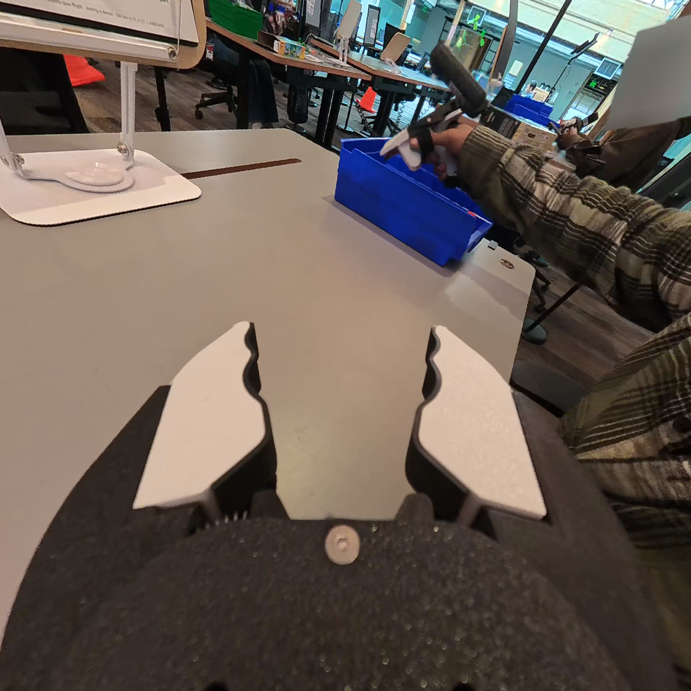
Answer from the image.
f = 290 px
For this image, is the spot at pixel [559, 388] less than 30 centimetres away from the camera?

no

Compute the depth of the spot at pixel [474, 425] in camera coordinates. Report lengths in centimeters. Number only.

7.7

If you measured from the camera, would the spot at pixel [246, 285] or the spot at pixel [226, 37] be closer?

spot at pixel [246, 285]

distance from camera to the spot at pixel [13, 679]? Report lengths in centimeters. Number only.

3.9

